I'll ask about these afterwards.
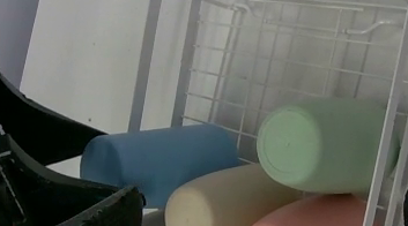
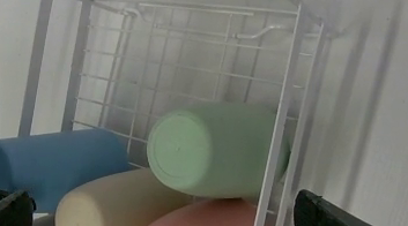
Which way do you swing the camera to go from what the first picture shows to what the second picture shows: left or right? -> right
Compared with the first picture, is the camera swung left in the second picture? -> no
